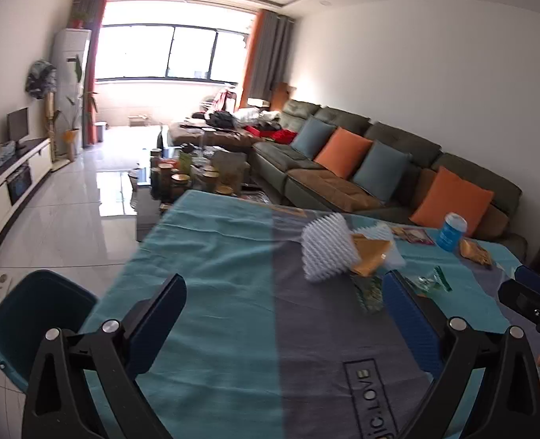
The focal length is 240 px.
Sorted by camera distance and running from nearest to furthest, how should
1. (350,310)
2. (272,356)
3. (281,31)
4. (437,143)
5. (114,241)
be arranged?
(272,356) → (350,310) → (114,241) → (437,143) → (281,31)

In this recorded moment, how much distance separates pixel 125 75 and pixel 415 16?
4679mm

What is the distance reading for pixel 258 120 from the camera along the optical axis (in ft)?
9.509

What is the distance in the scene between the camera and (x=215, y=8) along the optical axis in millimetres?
2706

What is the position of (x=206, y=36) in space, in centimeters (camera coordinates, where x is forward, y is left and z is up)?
(366.7, 131.0, 354.1)

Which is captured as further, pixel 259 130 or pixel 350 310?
pixel 259 130

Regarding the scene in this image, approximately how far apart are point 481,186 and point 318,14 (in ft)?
10.560

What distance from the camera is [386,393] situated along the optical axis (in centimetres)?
17.8

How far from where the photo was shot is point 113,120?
3.708m

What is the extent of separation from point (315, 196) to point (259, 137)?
4.194 ft

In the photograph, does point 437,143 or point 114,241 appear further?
point 437,143

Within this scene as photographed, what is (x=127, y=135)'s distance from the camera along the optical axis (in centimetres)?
352.7

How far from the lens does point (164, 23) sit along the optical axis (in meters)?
3.151

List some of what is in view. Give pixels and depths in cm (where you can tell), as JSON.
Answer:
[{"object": "teal trash bin", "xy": [29, 325]}, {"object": "brown wrapper", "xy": [372, 258], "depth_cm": 31.8}, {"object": "white TV cabinet", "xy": [1, 186]}, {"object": "cluttered coffee table", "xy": [187, 182], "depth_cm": 107.3}, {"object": "green sofa", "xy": [361, 171], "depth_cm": 174.7}]

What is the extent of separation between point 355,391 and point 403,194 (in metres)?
1.648

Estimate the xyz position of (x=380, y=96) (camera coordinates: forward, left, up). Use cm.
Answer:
(198.0, -107.3, 119.2)

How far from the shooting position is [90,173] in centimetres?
210.5

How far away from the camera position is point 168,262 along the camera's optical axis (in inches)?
11.68
